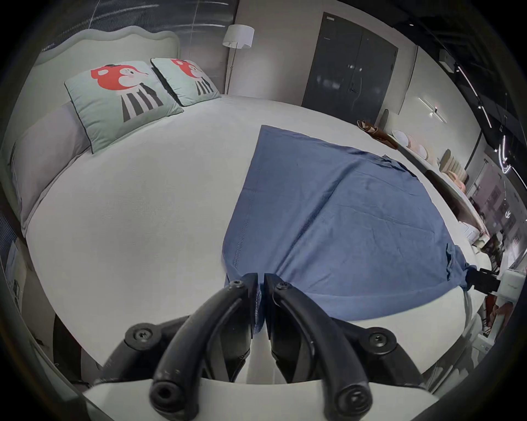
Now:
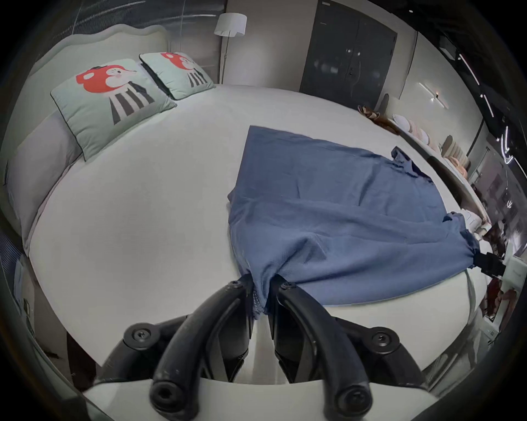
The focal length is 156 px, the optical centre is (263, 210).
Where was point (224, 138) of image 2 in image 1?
[229, 143]
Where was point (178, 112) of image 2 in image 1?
[185, 118]
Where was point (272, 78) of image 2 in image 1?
[276, 92]
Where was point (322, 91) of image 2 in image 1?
[323, 106]
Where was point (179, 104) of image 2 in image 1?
[185, 110]
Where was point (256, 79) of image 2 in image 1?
[260, 92]
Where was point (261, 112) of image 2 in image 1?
[264, 123]
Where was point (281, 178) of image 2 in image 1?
[282, 180]
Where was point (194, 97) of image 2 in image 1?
[200, 105]
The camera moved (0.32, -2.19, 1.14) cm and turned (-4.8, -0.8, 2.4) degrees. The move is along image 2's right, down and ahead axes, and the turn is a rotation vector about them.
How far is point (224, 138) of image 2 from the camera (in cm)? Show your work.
Match in image 1: (229, 143)
Lens distortion: too large to triangulate
Estimated depth ≈ 30.3 cm
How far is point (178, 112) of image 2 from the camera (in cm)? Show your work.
Match in image 1: (185, 118)
Lens distortion: too large to triangulate
Estimated depth ≈ 41.9 cm
